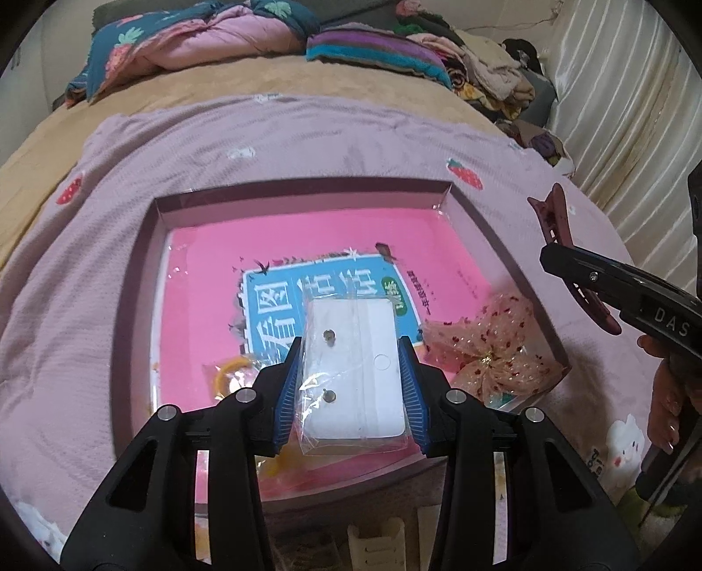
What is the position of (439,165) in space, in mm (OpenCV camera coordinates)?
(130, -165, 352)

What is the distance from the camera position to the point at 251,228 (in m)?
0.223

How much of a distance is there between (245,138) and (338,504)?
0.387 meters

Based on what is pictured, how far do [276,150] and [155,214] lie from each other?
16.8 cm

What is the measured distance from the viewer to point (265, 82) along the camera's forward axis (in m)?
0.502

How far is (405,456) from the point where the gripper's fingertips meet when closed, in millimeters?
78

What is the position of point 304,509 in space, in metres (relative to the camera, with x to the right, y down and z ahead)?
(-0.023, 0.117, 0.100)

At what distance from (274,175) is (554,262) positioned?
10.31 inches

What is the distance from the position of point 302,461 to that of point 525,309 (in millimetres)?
178

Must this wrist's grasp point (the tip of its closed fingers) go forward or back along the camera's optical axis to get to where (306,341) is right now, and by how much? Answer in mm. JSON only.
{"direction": "back", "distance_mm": 19}

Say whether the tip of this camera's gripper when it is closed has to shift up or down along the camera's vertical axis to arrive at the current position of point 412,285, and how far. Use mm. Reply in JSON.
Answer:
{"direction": "up", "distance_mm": 30}

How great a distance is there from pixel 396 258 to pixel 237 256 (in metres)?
0.134

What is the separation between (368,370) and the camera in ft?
0.340

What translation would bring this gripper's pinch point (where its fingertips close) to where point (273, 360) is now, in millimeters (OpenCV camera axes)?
(-47, 15, 28)

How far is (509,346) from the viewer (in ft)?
0.545

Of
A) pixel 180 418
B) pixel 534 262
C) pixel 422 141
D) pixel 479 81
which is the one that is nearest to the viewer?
pixel 180 418

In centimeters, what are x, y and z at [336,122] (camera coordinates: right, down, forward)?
(-2.1, -24.5, 37.1)

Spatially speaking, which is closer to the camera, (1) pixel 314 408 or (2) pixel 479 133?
(1) pixel 314 408

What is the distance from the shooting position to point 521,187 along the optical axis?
384 millimetres

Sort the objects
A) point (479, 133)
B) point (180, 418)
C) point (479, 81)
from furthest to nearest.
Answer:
point (479, 81) > point (479, 133) > point (180, 418)

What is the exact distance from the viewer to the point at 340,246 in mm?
229

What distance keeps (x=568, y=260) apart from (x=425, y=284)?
0.121m

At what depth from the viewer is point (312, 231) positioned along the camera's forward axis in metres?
0.233

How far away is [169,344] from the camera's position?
5.97 inches

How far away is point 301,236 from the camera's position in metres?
0.228

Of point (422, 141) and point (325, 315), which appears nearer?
point (325, 315)

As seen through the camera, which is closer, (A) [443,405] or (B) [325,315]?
(A) [443,405]
